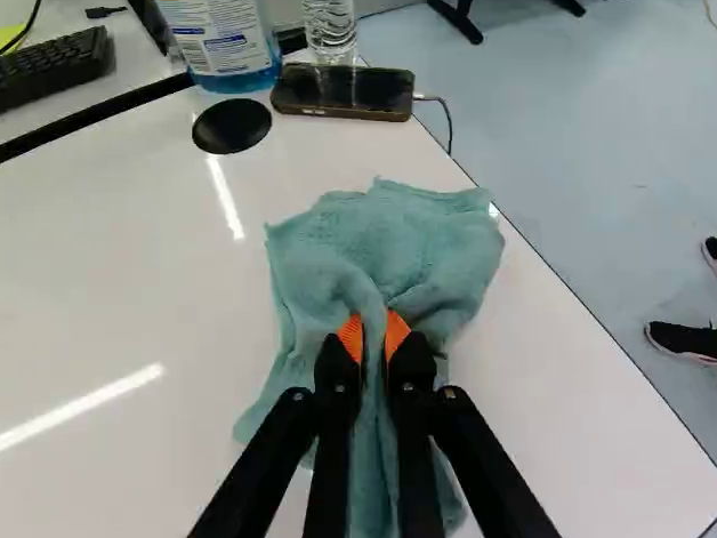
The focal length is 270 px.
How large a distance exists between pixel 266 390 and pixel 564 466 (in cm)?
20.6

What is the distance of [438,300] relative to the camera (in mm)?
158

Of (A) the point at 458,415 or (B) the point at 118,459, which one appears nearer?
(A) the point at 458,415

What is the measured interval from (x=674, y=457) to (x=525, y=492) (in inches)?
7.53

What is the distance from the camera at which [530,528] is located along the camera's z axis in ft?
0.23

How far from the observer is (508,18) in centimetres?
183.9

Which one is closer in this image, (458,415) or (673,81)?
(458,415)

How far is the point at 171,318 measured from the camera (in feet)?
0.74

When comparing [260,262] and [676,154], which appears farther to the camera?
[676,154]

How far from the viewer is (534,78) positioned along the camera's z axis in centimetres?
157.1

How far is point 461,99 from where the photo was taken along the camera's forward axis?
1.52 metres

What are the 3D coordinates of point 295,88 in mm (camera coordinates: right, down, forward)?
(-74, -211, 328)

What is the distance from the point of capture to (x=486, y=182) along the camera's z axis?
4.178ft

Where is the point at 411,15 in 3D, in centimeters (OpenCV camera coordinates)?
(36.8, -174.9, 189.3)

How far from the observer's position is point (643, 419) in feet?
0.57

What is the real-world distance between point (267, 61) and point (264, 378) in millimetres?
343

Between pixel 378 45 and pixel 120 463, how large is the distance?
2245mm

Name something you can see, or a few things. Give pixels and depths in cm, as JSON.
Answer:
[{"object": "crumpled green cloth towel", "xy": [389, 239], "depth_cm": 17.3}]
